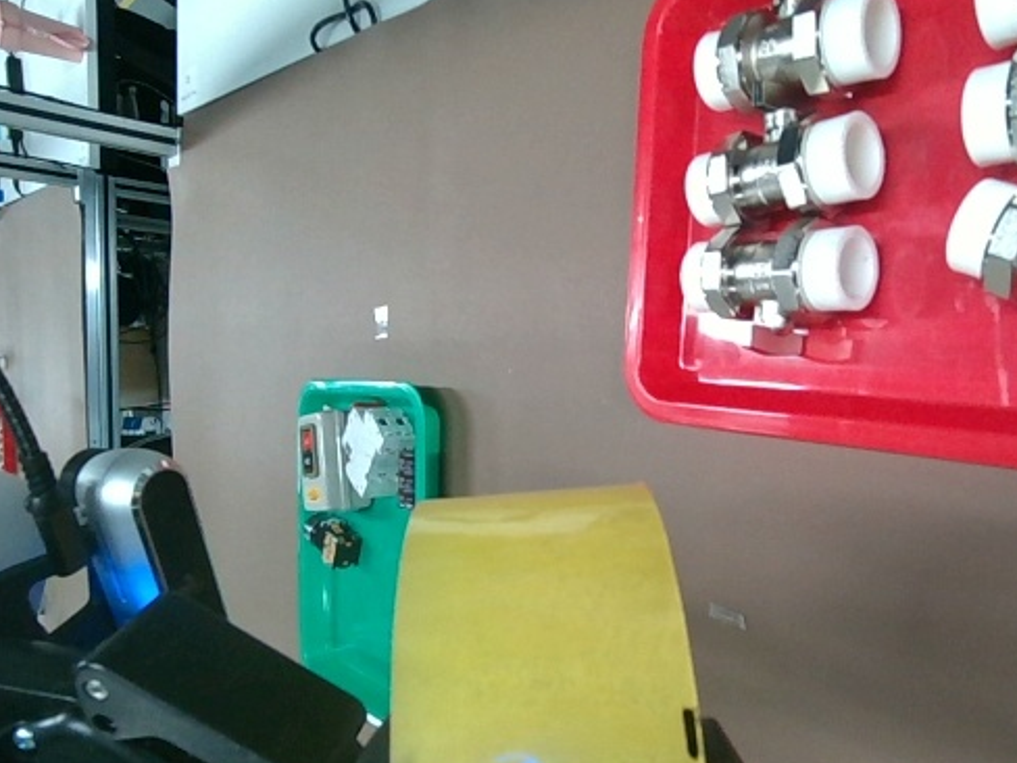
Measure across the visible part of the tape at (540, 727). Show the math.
Physical span ≈ 4.8 cm
Edge pixels: (392, 736), (696, 719)
Apparent span = √((696 − 392)² + (736 − 719)²) = 304 px
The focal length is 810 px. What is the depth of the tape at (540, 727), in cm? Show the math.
Depth = focal length × physical span ÷ apparent span = 810 × 4.8 ÷ 304 = 12.8 cm
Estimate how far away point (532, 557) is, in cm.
14.8
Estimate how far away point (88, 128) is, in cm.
115.5
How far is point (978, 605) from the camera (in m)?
0.388
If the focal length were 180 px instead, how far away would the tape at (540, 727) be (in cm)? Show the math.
Depth = focal length × physical span ÷ apparent span = 180 × 4.8 ÷ 304 = 2.8 cm
